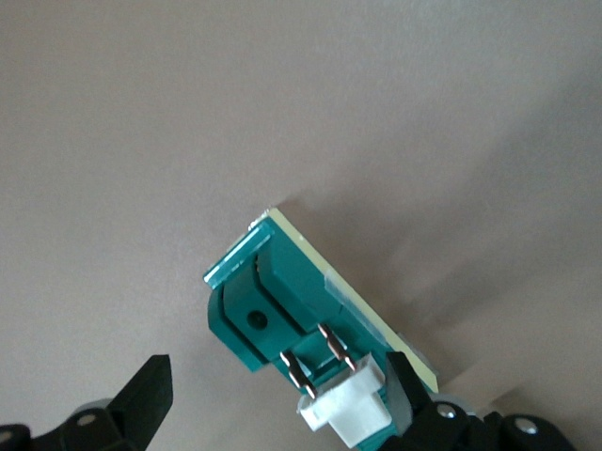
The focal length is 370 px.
Tell me how far it is between the surface at (549, 221) and the surface at (213, 142). Use millimeters. Answer in JSON.
=> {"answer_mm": 158}
distance camera the surface at (218, 188)
Use millimeters. Answer in JSON.
=> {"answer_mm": 185}
the surface at (549, 221) or the surface at (141, 98) nearer to camera
Answer in JSON.
=> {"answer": "surface at (549, 221)"}
